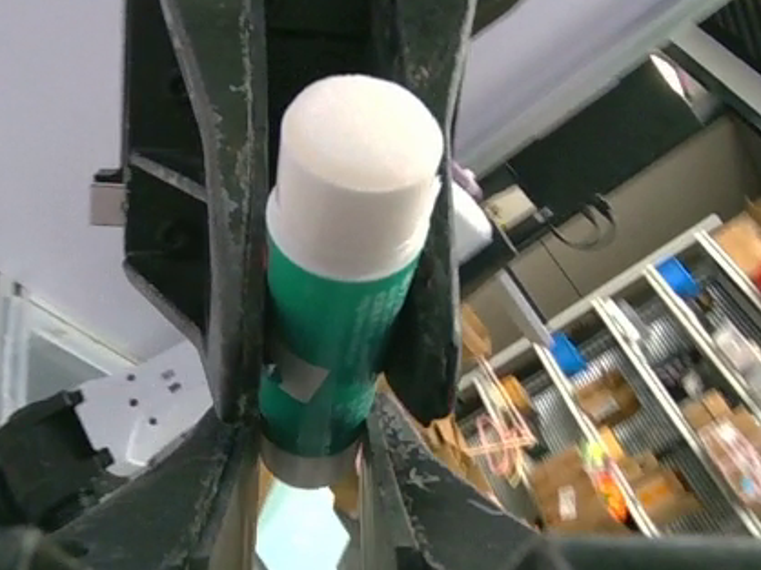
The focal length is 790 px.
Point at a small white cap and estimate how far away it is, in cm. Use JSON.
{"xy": [363, 141], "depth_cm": 8.4}
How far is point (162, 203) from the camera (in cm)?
16.7
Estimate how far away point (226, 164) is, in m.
0.113
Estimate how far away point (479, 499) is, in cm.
9.1
